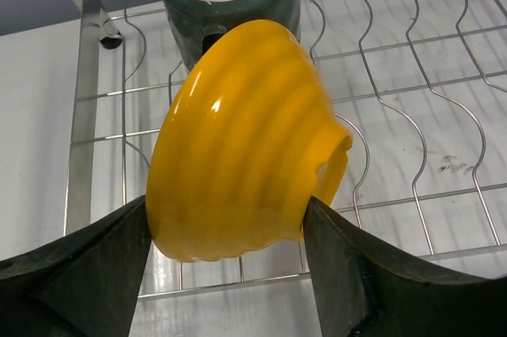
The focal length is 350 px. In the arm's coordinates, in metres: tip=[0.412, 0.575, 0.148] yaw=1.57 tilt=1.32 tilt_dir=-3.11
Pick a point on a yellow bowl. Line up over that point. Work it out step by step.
Yellow bowl: at (253, 141)
Spot straight below the gripper: (226, 203)
Error right in the picture ≈ 0.014 m
Error up in the picture ≈ 0.011 m
Picture right, in the arm's axes = (cos(yaw), sin(yaw)) = (cos(1.57), sin(1.57)) = (0.001, 1.000)
Picture up, in the arm's axes = (-sin(yaw), cos(yaw)) = (-1.000, 0.001)
Move = error right * picture right + error up * picture up = 0.014 * (0.001, 1.000) + 0.011 * (-1.000, 0.001) = (-0.011, 0.014) m
Goal = tip + move = (0.412, 0.575) + (-0.011, 0.014) = (0.401, 0.589) m
Length of the move = sqrt((-0.011)^2 + 0.014^2) = 0.018 m
Lined up before moving (within 0.02 m)? 0.018 < 0.02, so yes
